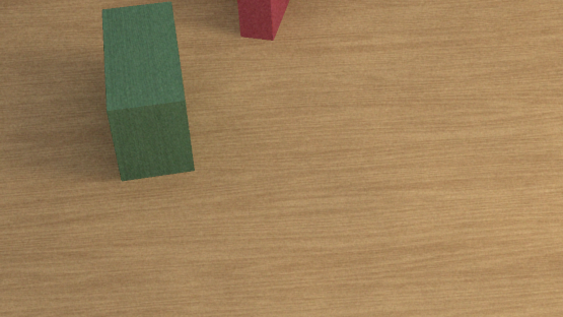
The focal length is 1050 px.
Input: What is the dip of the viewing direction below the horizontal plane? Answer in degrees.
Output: 44
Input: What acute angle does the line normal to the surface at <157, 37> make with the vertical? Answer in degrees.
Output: 0
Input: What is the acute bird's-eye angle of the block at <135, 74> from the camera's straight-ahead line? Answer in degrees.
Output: 6
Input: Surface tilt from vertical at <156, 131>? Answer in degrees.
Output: 0
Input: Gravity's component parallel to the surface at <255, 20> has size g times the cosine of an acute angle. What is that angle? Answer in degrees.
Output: 0
